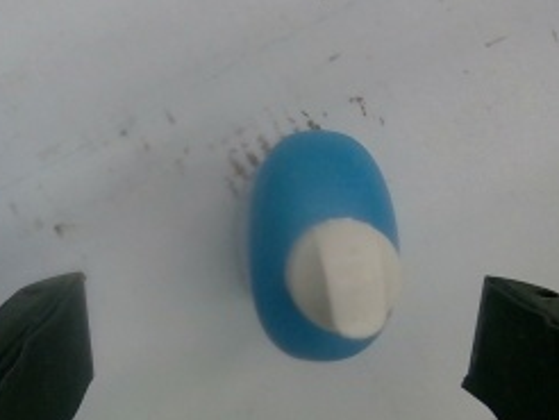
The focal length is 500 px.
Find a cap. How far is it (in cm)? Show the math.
Position in the image: (341, 273)
Endpoints: (320, 326), (366, 222)
Apparent span = sqrt((366 - 320)^2 + (326 - 222)^2) = 114 px
True span: about 3.3 cm
Distance = focal length * true span / apparent span = 500 * 3.3 / 114 = 14.5 cm
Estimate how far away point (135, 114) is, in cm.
31.9
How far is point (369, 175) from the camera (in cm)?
17.6
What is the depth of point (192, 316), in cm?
33.3
